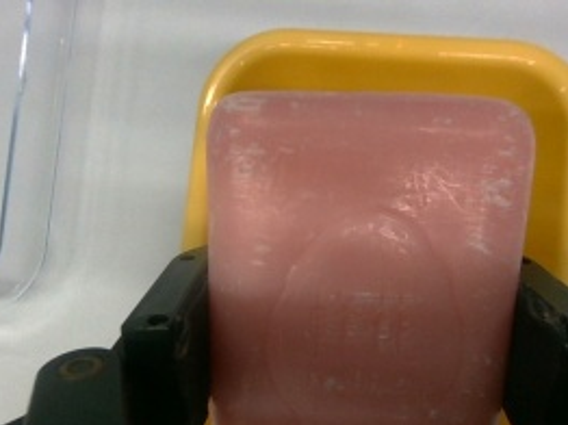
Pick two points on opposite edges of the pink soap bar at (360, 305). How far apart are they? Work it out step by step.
Actual size ≈ 4.6 cm
Edge pixels: (211, 305), (512, 305)
Size in pixels = 512 - 211 = 301 px
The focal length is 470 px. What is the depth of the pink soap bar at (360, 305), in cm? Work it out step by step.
Distance from the camera = focal length × actual size / size in pixels = 470 × 4.6 / 301 = 7.2 cm
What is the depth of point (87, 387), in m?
0.062
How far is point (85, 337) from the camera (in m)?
0.153
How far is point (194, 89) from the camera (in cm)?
15.4
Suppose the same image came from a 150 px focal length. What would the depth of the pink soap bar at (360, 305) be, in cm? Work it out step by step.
Distance from the camera = focal length × actual size / size in pixels = 150 × 4.6 / 301 = 2.3 cm
